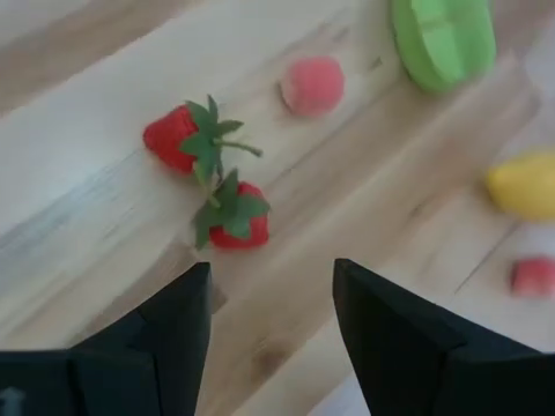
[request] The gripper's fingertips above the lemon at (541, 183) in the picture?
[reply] No.
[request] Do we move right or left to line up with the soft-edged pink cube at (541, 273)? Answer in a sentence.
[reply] Horizontally, the soft-edged pink cube at (541, 273) is offset from the gripper to the right.
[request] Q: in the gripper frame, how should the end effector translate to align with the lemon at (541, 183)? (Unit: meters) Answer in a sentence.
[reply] Relative to where the gripper currently aims, the lemon at (541, 183) lies 0.159 m to the right and 0.000 m up.
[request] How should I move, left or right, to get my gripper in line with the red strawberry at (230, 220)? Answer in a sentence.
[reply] For alignment with the red strawberry at (230, 220), the direction of travel is left.
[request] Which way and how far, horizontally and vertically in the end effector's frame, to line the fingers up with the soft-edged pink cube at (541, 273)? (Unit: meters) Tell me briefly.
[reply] It's 0.170 m to the right and 0.054 m down.
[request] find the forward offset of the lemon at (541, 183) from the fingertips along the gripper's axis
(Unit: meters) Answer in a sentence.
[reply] In the pointing direction, the distance still to close between the jaws and the lemon at (541, 183) is 0.103 m.
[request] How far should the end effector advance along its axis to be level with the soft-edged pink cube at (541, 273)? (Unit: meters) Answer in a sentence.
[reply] Depth-wise, along the approach, the soft-edged pink cube at (541, 273) lies in front of the fingers by 0.098 m.
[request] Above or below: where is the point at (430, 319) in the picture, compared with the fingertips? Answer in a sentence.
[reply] In the picture, the point at (430, 319) is below the fingertips.
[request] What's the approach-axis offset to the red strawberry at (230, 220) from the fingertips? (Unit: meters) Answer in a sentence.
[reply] The along-axis distance from the fingertips to the red strawberry at (230, 220) works out to 0.053 m.
